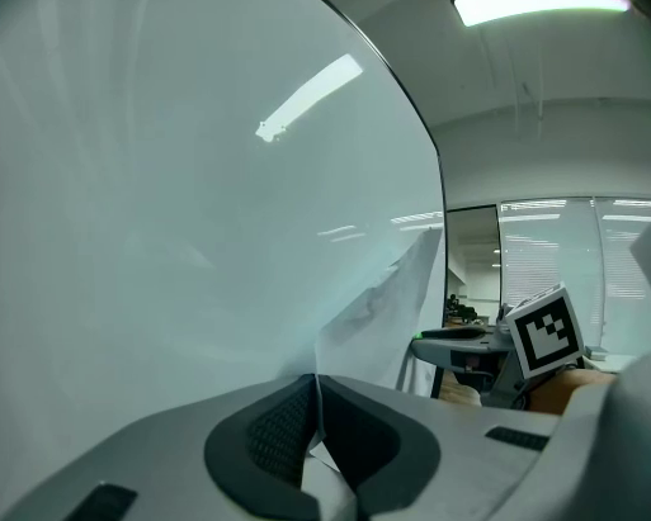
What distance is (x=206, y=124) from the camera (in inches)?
2.87

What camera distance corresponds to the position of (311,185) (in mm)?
120

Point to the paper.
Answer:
(400, 306)

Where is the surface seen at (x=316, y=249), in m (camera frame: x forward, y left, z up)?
(0.120, 0.006, 0.007)

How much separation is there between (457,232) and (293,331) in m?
2.910

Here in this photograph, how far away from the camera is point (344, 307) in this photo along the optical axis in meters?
0.142

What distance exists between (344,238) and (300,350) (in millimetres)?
83

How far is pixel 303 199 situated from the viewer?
0.115 m

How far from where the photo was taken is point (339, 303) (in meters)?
0.139

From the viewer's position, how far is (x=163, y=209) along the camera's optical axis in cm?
6.1

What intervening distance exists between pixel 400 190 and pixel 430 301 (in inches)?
7.99

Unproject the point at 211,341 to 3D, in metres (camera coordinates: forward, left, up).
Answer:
(0.070, 0.050, -0.035)

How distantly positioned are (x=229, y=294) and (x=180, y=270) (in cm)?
2.3

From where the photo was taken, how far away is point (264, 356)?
0.290 ft

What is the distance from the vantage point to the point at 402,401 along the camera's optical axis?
0.218 feet

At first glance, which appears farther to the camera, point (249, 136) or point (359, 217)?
point (359, 217)

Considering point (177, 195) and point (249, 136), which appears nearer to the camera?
point (177, 195)

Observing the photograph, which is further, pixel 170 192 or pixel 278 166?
pixel 278 166
